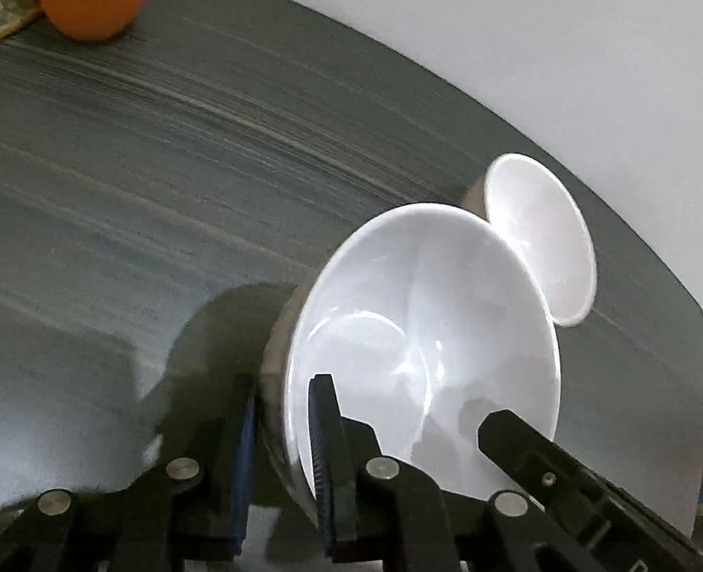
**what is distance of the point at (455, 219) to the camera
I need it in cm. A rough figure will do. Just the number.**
13

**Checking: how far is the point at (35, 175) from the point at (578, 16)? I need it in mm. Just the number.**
407

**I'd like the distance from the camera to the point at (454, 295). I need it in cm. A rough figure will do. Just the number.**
16

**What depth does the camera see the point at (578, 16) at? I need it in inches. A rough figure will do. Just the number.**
10

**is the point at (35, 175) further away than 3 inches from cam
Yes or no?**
yes

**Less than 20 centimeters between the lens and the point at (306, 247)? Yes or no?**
no

